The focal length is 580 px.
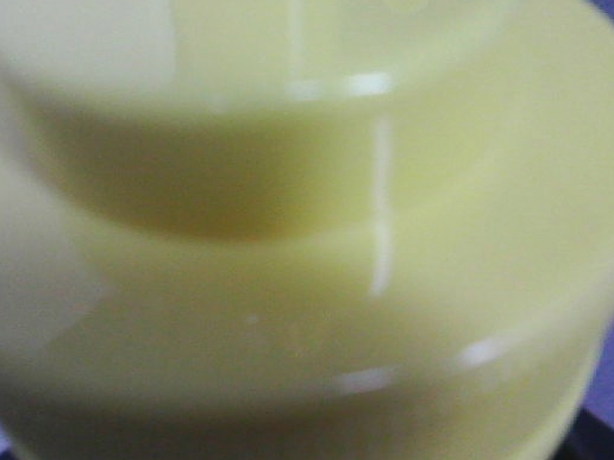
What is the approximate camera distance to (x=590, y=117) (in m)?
0.248

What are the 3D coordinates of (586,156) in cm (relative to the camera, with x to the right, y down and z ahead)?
(11.2, -2.9, 23.4)

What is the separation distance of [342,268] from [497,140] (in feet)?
0.305

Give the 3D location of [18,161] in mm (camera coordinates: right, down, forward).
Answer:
(-90, -22, 187)

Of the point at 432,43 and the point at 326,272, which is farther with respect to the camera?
the point at 432,43

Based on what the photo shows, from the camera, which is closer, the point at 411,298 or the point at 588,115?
the point at 411,298

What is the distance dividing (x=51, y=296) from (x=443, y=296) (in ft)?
0.341

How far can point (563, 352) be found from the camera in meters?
0.205

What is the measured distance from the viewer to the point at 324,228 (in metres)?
0.179

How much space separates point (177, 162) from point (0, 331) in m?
0.066

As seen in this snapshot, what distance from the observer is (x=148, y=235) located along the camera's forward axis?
0.094 m

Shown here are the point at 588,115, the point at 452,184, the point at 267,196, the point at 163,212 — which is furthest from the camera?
the point at 588,115

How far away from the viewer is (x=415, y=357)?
5.66 inches

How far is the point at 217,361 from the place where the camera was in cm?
13.2

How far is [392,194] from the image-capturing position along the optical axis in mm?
192

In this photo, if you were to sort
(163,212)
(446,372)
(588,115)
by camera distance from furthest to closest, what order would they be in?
(588,115) → (446,372) → (163,212)

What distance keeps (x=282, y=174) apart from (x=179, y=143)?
0.033m

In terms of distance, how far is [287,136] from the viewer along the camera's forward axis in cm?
19.0

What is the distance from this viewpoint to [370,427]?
9.3cm

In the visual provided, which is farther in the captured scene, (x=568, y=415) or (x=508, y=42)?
(x=508, y=42)

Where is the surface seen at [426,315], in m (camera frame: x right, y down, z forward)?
(0.032, 0.023, 0.156)

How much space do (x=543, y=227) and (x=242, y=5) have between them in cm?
14.1

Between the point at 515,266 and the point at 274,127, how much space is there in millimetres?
91
